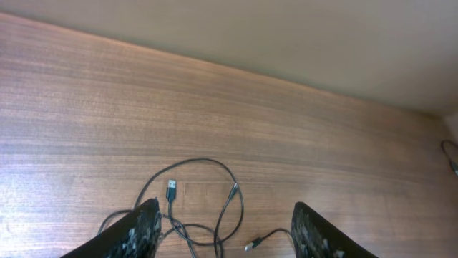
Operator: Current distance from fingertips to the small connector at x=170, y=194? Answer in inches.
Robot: 11.8 in
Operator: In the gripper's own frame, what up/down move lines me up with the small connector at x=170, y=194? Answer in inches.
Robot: down: 7.3 in
